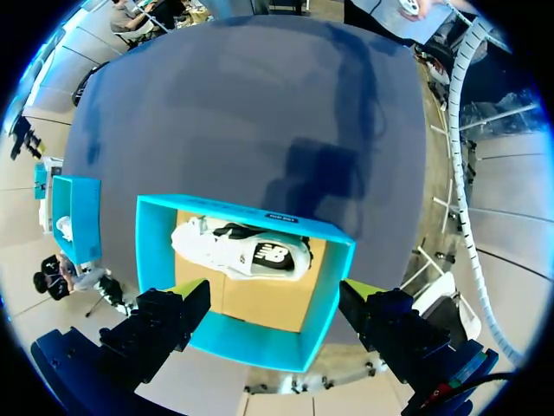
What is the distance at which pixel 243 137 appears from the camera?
377 millimetres

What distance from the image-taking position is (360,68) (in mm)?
334

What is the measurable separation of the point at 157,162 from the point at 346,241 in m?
0.473

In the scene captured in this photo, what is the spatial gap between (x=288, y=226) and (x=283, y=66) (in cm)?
39.9

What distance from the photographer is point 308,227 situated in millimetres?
277

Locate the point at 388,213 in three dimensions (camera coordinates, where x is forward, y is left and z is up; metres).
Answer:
(0.364, -0.258, -0.003)

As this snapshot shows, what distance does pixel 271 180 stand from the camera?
38.0 centimetres

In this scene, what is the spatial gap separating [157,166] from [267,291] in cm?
42.3

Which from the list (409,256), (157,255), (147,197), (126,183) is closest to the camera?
(147,197)

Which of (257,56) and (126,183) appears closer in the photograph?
(257,56)

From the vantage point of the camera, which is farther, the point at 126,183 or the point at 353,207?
the point at 126,183

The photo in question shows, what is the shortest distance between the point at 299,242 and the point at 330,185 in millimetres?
142

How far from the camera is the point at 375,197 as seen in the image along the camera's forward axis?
364mm

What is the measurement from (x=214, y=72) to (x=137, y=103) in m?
0.295

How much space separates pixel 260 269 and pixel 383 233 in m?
0.285

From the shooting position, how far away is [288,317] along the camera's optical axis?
399 millimetres

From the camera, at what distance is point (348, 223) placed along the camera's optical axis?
373 millimetres

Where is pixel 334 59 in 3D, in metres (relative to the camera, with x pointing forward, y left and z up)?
(0.338, -0.155, 0.403)

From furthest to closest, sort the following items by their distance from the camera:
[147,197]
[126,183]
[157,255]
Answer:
[126,183], [157,255], [147,197]

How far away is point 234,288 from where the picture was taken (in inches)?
15.90

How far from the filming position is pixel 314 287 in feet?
1.272

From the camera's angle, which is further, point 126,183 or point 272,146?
point 126,183

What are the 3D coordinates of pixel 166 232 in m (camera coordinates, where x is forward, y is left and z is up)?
(0.369, 0.252, -0.047)
